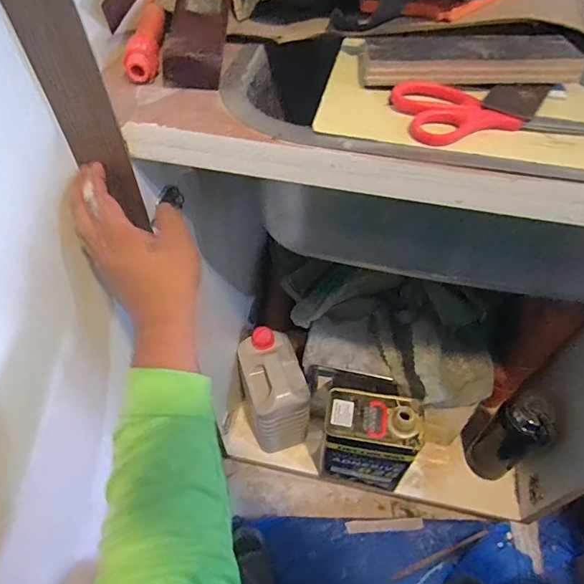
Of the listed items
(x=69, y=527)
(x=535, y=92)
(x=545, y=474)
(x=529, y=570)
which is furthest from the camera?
(x=529, y=570)

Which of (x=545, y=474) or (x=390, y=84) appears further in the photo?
(x=545, y=474)

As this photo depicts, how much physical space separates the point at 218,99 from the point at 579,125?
0.973 ft

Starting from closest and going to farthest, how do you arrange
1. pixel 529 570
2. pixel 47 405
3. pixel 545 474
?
pixel 47 405 < pixel 545 474 < pixel 529 570

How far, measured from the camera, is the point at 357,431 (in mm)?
733

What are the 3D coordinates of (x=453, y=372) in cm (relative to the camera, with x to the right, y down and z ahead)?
(29.1, 14.5, 78.5)

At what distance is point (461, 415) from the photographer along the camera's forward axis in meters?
0.962

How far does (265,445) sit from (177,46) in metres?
0.824

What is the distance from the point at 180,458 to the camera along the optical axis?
33.0 centimetres

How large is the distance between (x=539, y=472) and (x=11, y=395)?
0.854 m

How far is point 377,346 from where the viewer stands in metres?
0.841

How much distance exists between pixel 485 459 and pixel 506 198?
748 mm

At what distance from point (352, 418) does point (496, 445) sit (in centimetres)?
35.8

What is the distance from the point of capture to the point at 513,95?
0.355m

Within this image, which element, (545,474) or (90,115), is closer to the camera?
(90,115)

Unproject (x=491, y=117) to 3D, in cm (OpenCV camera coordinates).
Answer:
(15.6, -13.7, 33.9)

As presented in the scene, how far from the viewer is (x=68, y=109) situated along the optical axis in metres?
0.363

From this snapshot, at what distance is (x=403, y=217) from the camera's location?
420 millimetres

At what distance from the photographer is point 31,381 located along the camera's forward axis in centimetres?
40.7

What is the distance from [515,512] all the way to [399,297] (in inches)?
19.21

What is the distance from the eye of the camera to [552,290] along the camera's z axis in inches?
17.31

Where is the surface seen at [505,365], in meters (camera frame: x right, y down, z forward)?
(0.439, 0.152, 0.893)

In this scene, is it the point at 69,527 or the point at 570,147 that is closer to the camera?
the point at 570,147
